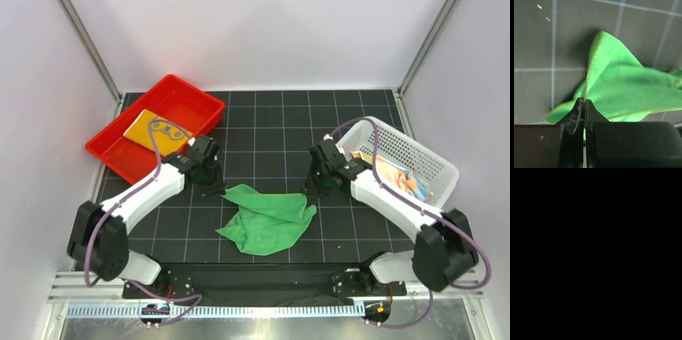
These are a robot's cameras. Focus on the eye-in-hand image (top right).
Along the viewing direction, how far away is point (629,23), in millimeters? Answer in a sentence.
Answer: Relative to the camera, point (629,23) sits at a depth of 238 millimeters.
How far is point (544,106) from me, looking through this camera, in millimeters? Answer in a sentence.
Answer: Along the camera's viewing axis, point (544,106) is 243 millimeters out.
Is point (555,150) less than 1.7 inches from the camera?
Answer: Yes.
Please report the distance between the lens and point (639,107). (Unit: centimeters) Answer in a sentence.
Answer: The depth of point (639,107) is 19.4 centimeters.
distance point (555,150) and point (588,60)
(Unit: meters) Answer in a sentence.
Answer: A string stretched from point (555,150) to point (588,60) would measure 0.213 meters.
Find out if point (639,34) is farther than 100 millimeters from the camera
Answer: Yes.
